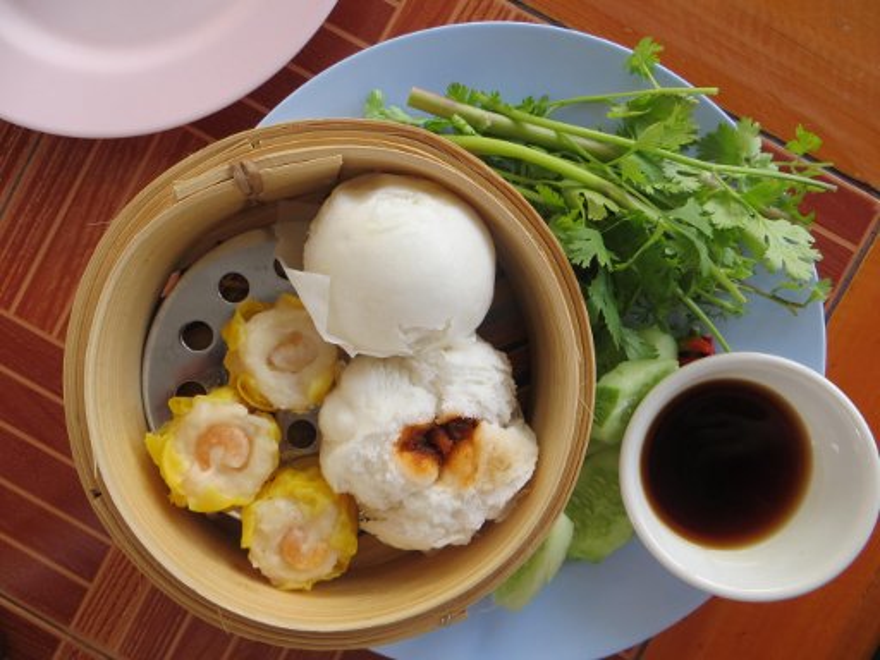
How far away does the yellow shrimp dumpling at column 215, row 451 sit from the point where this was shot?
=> 47.6 cm.
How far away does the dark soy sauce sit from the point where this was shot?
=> 54.2 cm.
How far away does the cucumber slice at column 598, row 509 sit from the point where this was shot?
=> 52.3 cm.
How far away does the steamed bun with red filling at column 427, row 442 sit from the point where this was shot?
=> 47.0 cm.
